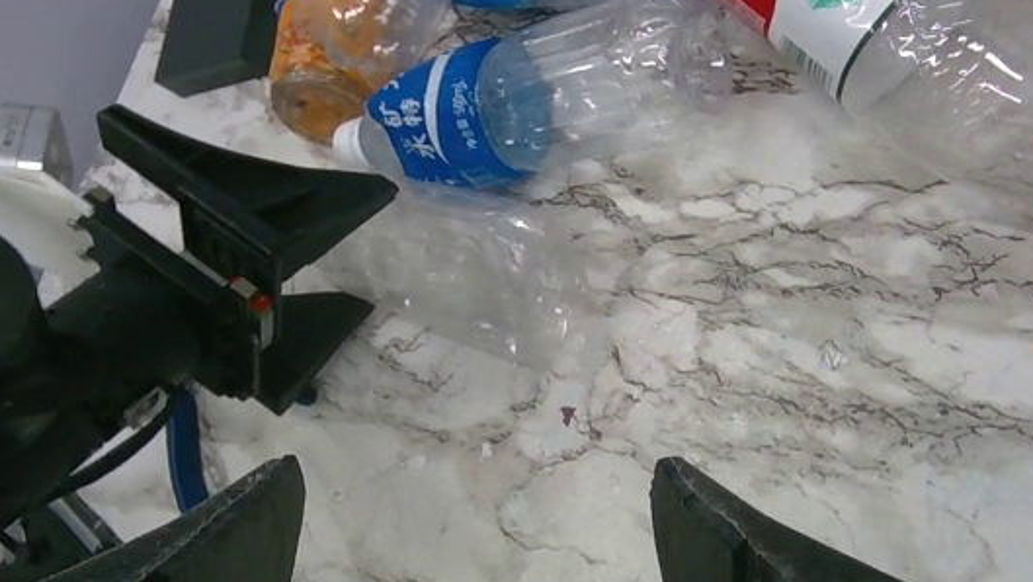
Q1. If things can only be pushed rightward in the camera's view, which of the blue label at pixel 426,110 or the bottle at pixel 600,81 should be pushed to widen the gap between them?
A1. the bottle

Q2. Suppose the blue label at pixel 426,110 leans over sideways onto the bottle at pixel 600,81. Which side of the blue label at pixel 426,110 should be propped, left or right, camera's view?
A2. right

